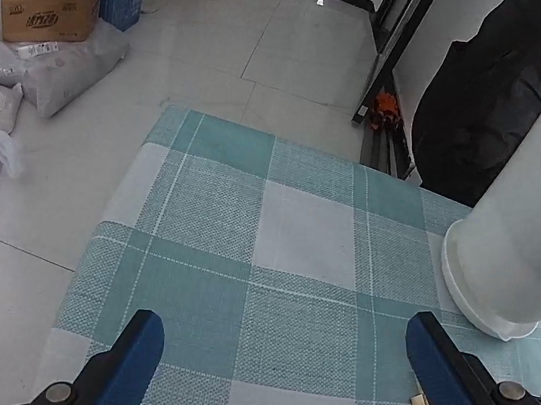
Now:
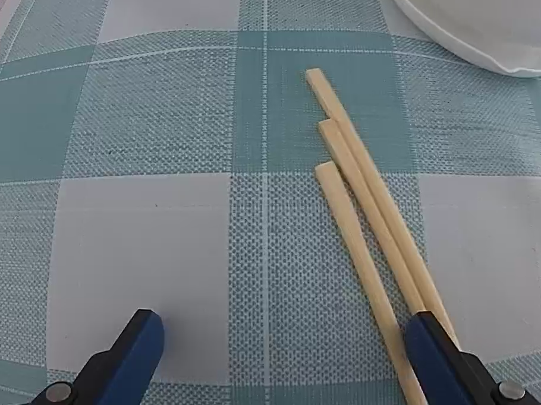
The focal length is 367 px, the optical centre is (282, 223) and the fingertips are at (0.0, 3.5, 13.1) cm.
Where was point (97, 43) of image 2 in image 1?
[252, 264]
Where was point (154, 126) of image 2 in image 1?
[306, 357]
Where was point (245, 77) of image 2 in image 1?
[363, 333]
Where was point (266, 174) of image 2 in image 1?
[375, 402]
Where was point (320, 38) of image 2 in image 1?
[404, 309]
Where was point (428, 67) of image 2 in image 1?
[459, 335]
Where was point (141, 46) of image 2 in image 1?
[291, 283]
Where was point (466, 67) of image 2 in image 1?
[477, 333]
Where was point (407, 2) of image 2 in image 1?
[456, 287]
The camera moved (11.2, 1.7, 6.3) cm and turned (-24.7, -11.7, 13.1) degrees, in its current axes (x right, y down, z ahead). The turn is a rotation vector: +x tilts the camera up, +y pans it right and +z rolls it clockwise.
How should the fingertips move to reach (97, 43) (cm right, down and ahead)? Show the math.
In image 1: (252, 264)
Lens distortion: too large to triangulate
Depth by eye: about 14.7 cm
Right of the camera: about -9.1 cm
Down from the camera: about -8.8 cm
From the fingertips = (right, down, depth) - fingertips = (-9.1, -8.8, 14.7) - (0.0, 3.5, 13.1) = (-9.1, -12.3, 1.6) cm
Between the fingers? no
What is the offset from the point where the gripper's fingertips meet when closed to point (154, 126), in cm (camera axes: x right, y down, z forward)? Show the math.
In image 1: (306, 357)
Lens distortion: noticeable, but triangulation still works here
Corrected for the turn = (306, 357) rotated by (24.7, 11.7, -13.1) degrees = (392, 179)
Shift in x = 392 - 154 = 238 px
Pixels from centre = 392 - 282 = 110 px
Depth = (focal length * move right - pixels from centre * move ahead) / shift = (367 * 11.2 - 110 * 6.3) / 238 = (4110.4 - 693) / 238 = 3417.4 / 238 = 14.4 cm
Right of the camera: about -5.4 cm
Down from the camera: about -4.1 cm
From the fingertips = (right, down, depth) - fingertips = (-5.4, -4.1, 14.4) - (0.0, 3.5, 13.1) = (-5.4, -7.6, 1.3) cm
Between the fingers? no
